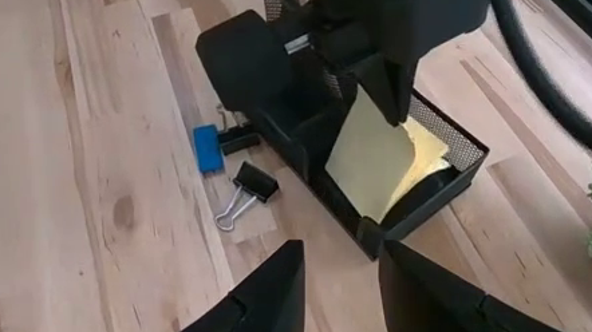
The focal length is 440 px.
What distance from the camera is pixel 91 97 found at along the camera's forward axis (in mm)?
409

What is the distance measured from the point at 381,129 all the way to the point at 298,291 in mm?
229

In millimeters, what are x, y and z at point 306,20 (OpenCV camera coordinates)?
(5, -75, 228)

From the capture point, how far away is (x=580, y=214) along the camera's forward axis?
32.7 cm

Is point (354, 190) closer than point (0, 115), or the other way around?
point (354, 190)

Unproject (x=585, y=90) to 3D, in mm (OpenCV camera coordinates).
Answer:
(267, -70, 393)

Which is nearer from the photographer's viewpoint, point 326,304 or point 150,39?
point 326,304

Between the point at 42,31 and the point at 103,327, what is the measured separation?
0.33 m

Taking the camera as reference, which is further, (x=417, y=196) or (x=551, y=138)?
(x=551, y=138)

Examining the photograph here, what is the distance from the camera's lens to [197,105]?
0.40 meters

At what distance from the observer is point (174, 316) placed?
300 mm

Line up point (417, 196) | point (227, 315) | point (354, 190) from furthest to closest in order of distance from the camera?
1. point (417, 196)
2. point (354, 190)
3. point (227, 315)

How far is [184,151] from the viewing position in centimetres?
37.3

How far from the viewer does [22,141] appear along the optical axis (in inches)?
15.15

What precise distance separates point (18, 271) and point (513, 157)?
0.40 metres

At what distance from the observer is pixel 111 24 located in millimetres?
461

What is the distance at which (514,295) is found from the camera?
0.974ft

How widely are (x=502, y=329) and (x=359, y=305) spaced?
9.86 inches

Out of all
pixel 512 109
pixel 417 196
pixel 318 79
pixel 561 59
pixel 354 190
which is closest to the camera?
pixel 354 190

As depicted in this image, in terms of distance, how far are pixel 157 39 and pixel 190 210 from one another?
0.20 metres

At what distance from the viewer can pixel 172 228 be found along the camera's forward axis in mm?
336

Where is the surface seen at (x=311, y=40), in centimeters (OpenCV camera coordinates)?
(0.8, -6.6, 23.2)

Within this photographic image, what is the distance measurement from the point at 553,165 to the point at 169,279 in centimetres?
31.8
